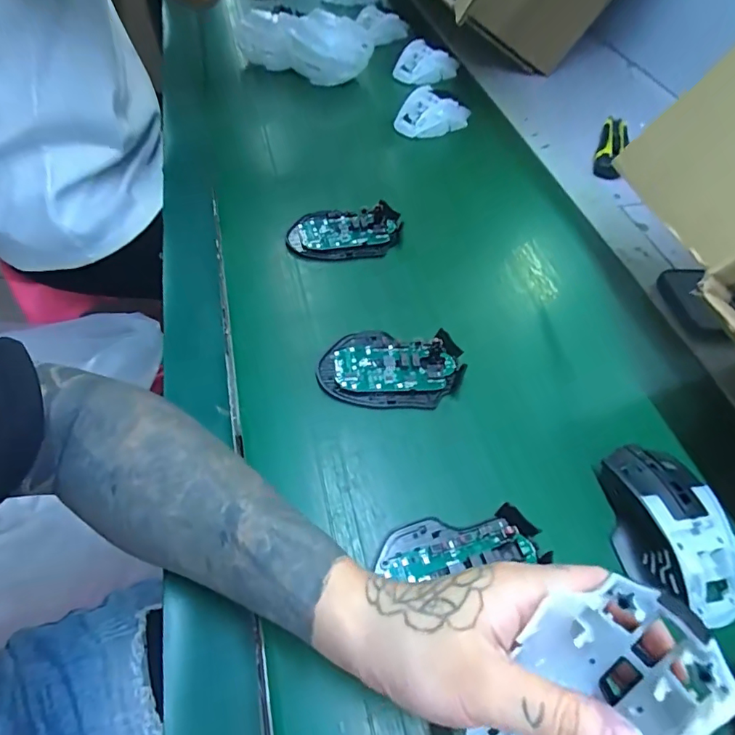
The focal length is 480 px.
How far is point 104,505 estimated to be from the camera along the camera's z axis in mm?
270

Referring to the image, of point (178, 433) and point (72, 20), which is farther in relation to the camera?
point (72, 20)

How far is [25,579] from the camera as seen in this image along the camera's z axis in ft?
1.607

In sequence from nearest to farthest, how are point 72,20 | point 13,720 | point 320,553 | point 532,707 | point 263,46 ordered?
point 532,707 < point 320,553 < point 13,720 < point 72,20 < point 263,46

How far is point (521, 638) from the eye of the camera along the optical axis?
205 millimetres

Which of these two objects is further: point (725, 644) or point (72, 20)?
point (72, 20)

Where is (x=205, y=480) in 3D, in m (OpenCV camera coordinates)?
(-0.089, 0.062, 0.265)

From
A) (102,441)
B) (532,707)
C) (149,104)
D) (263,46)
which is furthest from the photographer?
(149,104)

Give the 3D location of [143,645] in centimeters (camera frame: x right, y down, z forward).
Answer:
(-18.7, 23.2, 40.1)

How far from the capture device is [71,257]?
690mm

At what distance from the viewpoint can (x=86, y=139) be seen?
673mm

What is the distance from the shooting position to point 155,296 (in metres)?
0.811

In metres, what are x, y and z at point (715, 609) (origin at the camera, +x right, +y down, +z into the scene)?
(0.215, 0.150, 0.298)

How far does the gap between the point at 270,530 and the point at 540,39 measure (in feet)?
2.617

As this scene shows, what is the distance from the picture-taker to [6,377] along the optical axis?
25.4 cm

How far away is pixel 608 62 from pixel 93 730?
1073 millimetres

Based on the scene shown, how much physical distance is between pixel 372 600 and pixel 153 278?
691 millimetres

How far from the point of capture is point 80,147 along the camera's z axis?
2.183 ft

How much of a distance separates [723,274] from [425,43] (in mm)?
599

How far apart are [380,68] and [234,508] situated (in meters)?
0.709

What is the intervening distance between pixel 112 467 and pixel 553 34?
82.6 cm

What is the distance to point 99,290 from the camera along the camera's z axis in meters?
0.796
